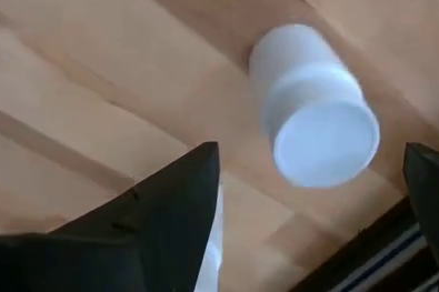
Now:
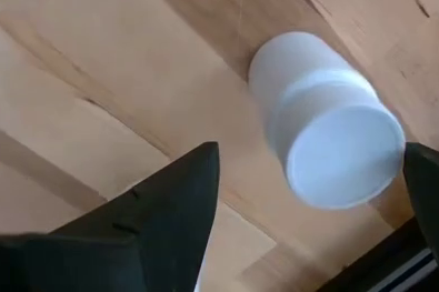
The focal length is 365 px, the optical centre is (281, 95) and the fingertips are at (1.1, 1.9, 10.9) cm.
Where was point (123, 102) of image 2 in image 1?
[143, 102]
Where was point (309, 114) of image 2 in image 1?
[292, 110]
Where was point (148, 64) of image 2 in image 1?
[159, 68]
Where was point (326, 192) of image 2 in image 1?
[314, 174]
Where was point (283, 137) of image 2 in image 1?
[271, 129]
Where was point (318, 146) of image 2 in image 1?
[299, 134]
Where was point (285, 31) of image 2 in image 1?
[277, 25]
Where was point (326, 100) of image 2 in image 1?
[308, 95]
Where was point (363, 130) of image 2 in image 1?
[344, 121]
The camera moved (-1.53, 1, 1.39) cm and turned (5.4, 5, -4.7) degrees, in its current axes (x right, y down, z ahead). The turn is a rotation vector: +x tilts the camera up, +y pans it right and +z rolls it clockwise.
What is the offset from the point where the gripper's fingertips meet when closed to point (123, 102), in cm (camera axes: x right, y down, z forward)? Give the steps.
Same point in image 1: (143, 102)
Lens distortion: small
Without the rotation = (143, 102) rotated by (-5.4, -5, 4.7) degrees = (103, 124)
Shift in y = 124 - 102 = 22 px
Pixels from centre = 124 - 95 = 29 px
Depth = (focal length × move down - pixels from centre × move ahead) / shift = (365 × 1 - 29 × 1.39) / 22 = (365 - 40.31) / 22 = 324.69 / 22 = 14.8 cm
Right of the camera = (x - centre x) × depth / focal length = (123 - 281) × 14.8 / 365 = -6.4 cm
Down from the camera = (y - centre y) × depth / focal length = (102 - 95) × 14.8 / 365 = 0.3 cm
From the fingertips = (right, down, depth) - fingertips = (-6.4, 0.3, 14.8) - (1.1, 1.9, 10.9) = (-7.5, -1.6, 3.9) cm
Between the fingers? no
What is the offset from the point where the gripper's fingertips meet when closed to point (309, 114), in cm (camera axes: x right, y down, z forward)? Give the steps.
Same point in image 1: (292, 110)
Lens distortion: small
Without the rotation = (292, 110) rotated by (-5.4, -5, 4.7) degrees = (257, 144)
Shift in x = 257 - 309 = -52 px
Pixels from centre = 257 - 281 = -24 px
Depth = (focal length × move right - pixels from centre × move ahead) / shift = (365 × (-1.53) - (-24) × 1.39) / (-52) = (-558.45 - (-33.36)) / (-52) = -525.09 / (-52) = 10.1 cm
Right of the camera = (x - centre x) × depth / focal length = (309 - 281) × 10.1 / 365 = 0.8 cm
Down from the camera = (y - centre y) × depth / focal length = (114 - 95) × 10.1 / 365 = 0.5 cm
From the fingertips = (right, down, depth) - fingertips = (0.8, 0.5, 10.1) - (1.1, 1.9, 10.9) = (-0.3, -1.4, -0.8) cm
Between the fingers? maybe
